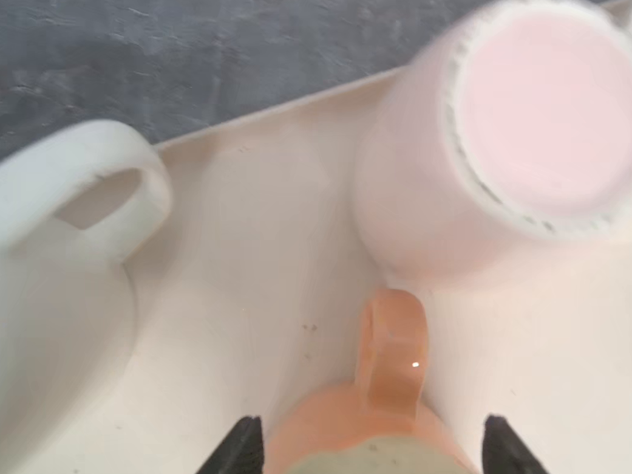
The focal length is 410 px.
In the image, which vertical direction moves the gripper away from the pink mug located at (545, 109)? down
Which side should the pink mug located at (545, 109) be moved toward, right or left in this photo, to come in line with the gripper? left
